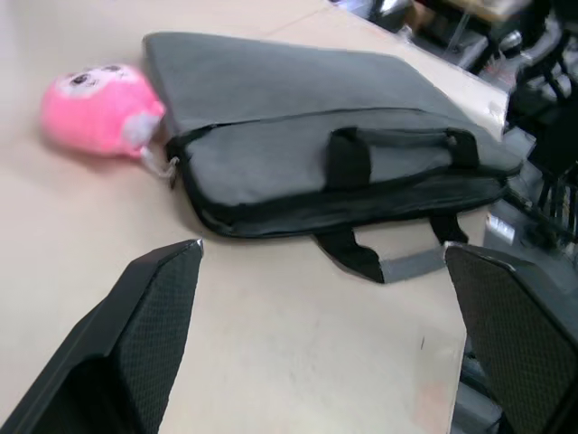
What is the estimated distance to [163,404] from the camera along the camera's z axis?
0.072 metres

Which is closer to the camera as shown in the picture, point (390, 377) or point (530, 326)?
point (530, 326)

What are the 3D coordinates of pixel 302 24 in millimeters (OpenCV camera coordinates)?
(24, -332, 613)

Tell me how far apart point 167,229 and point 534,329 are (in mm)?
239

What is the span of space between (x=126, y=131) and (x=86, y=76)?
51mm

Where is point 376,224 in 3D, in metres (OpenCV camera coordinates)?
(0.079, 0.007, 0.324)

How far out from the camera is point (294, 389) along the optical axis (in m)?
0.210

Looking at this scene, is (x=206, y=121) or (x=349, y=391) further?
(x=206, y=121)

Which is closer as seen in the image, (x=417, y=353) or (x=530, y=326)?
(x=530, y=326)

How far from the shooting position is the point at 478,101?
1.871ft

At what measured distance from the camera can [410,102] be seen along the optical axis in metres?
0.405

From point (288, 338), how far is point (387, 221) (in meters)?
0.151

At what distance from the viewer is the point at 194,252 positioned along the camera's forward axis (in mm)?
96

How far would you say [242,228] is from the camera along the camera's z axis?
26.1 centimetres

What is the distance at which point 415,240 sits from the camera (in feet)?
1.046

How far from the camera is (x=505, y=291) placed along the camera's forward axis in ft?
0.244

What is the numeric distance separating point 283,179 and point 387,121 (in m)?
0.147

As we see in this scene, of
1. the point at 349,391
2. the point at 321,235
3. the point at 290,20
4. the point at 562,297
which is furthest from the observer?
the point at 290,20

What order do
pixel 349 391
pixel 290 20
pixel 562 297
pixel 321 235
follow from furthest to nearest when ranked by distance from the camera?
1. pixel 290 20
2. pixel 321 235
3. pixel 349 391
4. pixel 562 297

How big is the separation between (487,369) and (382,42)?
0.685 metres

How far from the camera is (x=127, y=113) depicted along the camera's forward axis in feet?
0.877

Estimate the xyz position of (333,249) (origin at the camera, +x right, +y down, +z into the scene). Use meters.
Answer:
(0.036, 0.026, 0.290)

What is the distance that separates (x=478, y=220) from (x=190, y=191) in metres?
0.289
